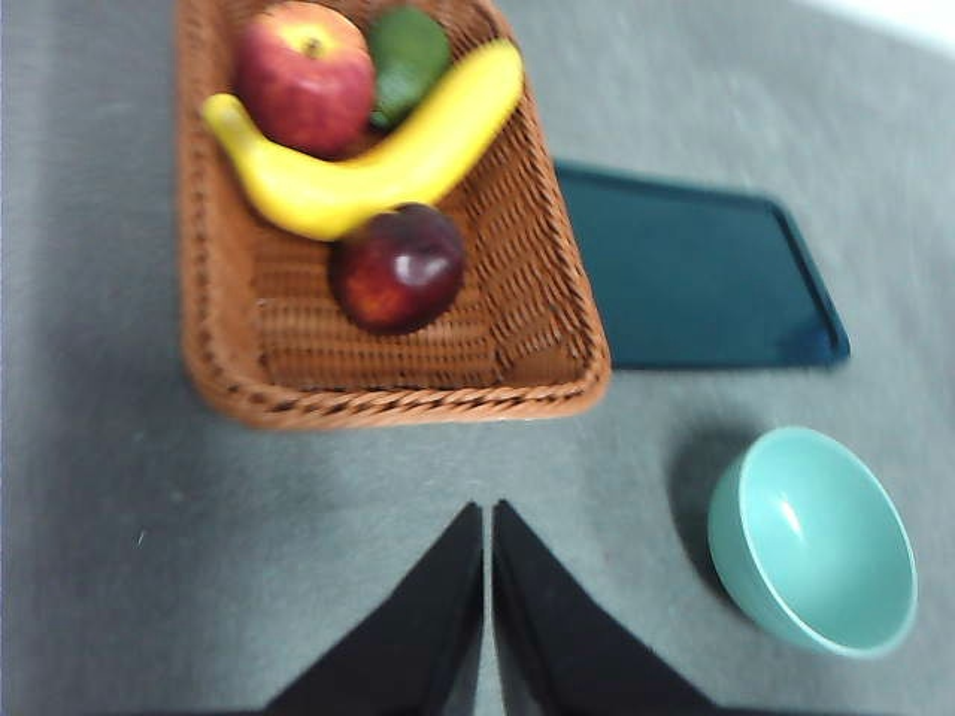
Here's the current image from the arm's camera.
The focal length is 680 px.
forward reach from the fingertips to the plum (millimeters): 202
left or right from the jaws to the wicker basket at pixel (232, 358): left
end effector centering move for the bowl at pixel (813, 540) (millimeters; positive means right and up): +199, -181
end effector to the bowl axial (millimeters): 249
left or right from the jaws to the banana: left
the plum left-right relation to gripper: left
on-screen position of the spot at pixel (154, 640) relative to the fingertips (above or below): below
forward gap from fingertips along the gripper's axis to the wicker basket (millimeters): 146
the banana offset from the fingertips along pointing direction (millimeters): 254
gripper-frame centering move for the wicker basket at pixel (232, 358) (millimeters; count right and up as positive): -102, -23
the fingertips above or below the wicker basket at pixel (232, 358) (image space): below
